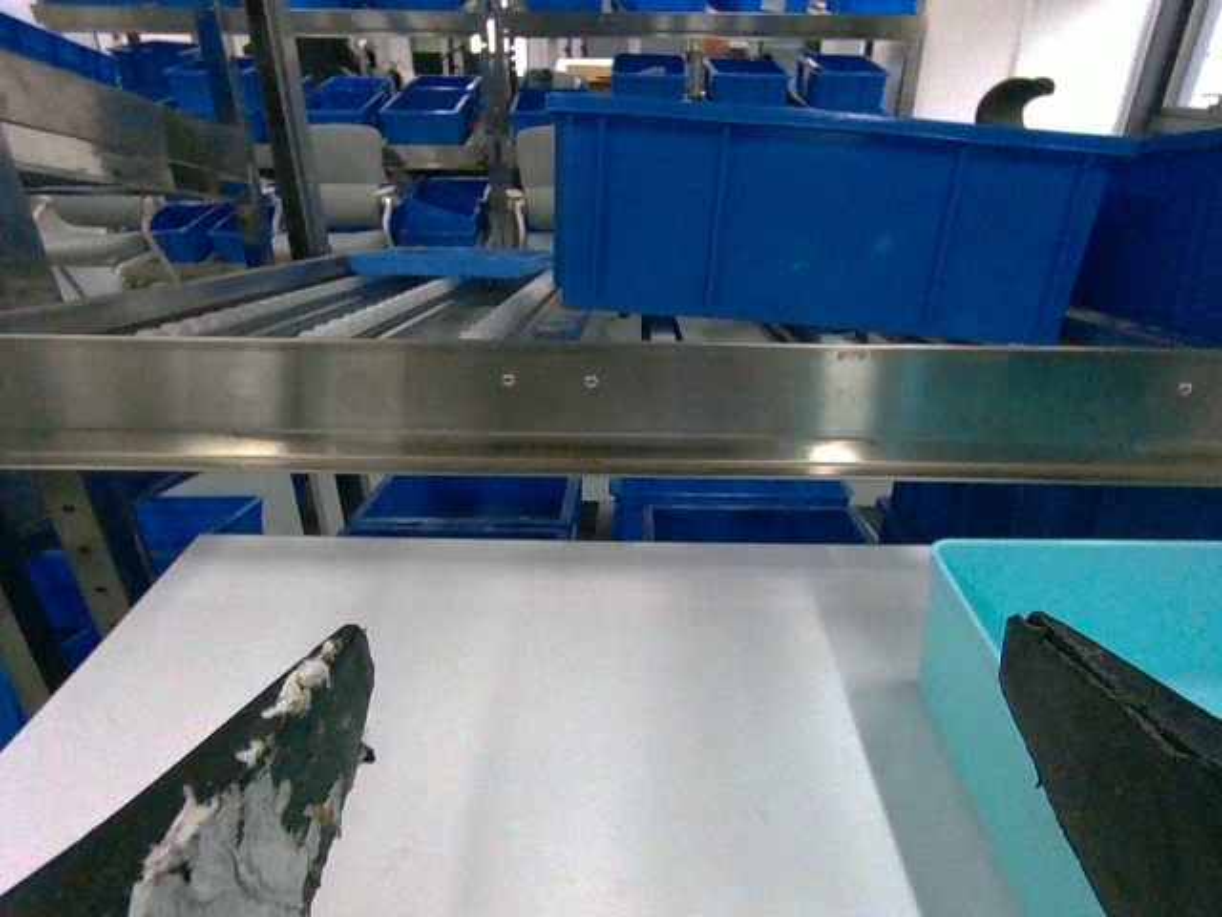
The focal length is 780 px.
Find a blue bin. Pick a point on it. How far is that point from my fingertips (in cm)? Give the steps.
Where the fingertips would meet: at (692, 648), depth: about 10.0 cm
Blue bin: at (951, 228), depth: about 64.0 cm
Ahead = object depth - fingertip depth = 64.0 - 10.0 = 54.0 cm
Right of the fingertips: about 26.3 cm
Down from the fingertips: about -22.7 cm
Straight-line distance = sqrt(ahead^2 + right^2 + down^2) = sqrt(54.0^2 + 26.3^2 + (-22.7)^2) = 64.2 cm
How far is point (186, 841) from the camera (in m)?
0.064
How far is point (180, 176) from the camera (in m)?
1.214
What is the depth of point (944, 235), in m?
0.642
